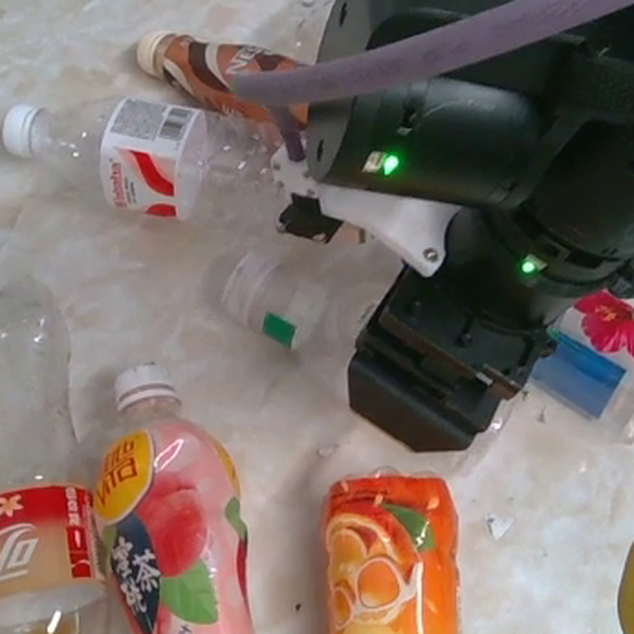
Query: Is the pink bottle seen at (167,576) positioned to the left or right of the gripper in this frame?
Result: left
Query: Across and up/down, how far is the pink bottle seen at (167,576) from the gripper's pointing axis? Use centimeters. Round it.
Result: 5 centimeters left, 15 centimeters down
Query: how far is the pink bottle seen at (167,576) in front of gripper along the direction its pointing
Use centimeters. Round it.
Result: 14 centimeters
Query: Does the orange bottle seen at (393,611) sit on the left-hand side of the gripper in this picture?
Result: no
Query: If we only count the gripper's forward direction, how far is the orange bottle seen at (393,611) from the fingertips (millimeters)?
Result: 141 millimeters
